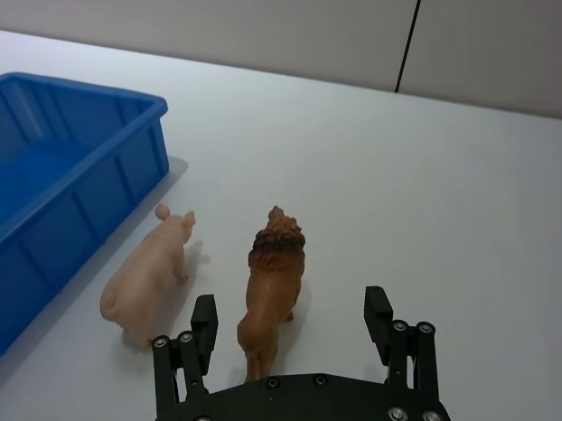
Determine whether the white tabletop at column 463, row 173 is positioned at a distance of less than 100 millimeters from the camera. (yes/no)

no

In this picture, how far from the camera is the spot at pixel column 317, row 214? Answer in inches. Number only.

12

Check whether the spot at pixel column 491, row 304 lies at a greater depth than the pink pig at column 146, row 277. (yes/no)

yes

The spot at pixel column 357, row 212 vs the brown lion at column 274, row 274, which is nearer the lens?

brown lion at column 274, row 274

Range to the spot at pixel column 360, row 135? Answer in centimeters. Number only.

40

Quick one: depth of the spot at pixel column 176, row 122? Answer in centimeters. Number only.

42

